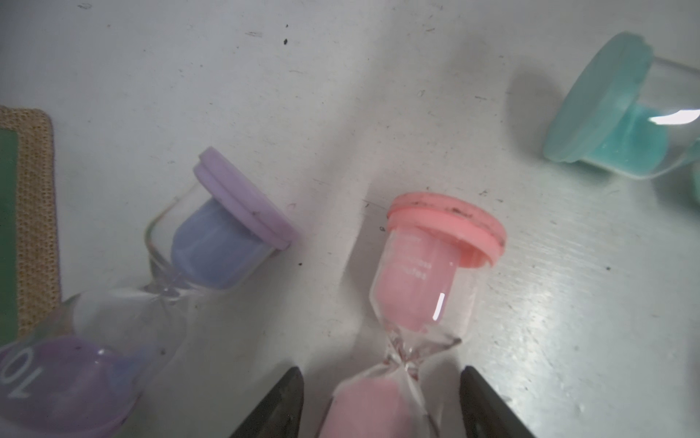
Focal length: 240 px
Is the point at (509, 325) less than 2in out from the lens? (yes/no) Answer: No.
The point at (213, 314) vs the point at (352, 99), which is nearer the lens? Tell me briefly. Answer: the point at (213, 314)
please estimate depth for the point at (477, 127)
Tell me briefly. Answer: Maybe 4.9in.
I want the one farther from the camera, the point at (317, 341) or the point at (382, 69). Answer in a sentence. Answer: The more distant is the point at (382, 69).
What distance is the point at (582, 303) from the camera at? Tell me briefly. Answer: Roughly 4.1in.
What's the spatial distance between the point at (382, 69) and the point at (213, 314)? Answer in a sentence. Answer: It's about 5.9in.
